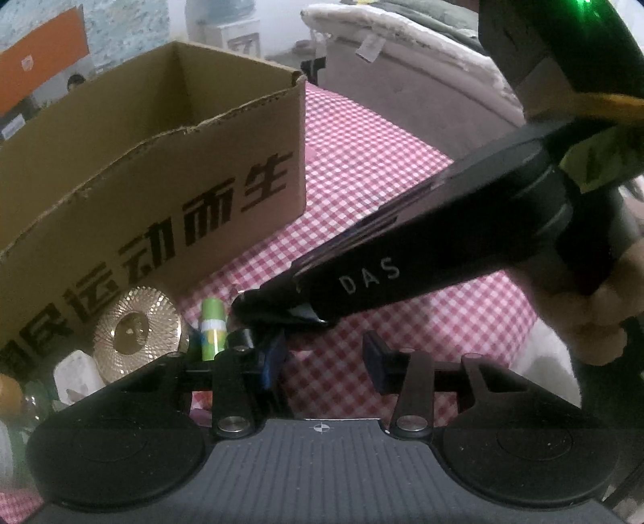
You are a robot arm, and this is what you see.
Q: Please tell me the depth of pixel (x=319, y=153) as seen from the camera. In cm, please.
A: Maybe 27.8 cm.
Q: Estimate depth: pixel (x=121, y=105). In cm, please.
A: About 22.9 cm from the camera.
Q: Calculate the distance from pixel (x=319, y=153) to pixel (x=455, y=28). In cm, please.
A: I'd say 57.8 cm.
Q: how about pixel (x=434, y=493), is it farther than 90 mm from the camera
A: no
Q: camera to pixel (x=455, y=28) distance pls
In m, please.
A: Around 0.488 m.
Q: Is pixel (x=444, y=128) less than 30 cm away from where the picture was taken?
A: no
